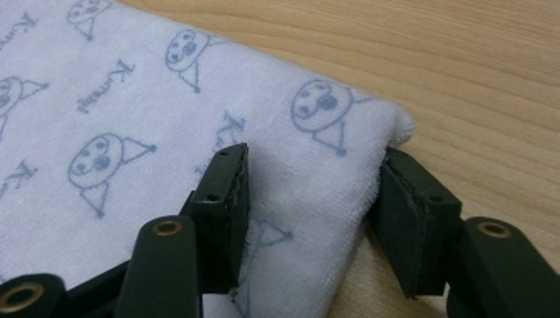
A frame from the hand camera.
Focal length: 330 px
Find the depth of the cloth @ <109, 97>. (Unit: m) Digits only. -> 0.122
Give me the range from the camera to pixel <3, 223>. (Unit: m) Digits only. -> 0.105
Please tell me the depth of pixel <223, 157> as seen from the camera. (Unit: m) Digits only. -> 0.080
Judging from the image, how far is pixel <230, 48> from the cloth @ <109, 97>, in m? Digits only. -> 0.048
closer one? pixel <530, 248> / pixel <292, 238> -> pixel <530, 248>
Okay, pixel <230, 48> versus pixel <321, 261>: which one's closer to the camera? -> pixel <321, 261>
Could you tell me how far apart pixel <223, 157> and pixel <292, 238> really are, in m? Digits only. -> 0.028
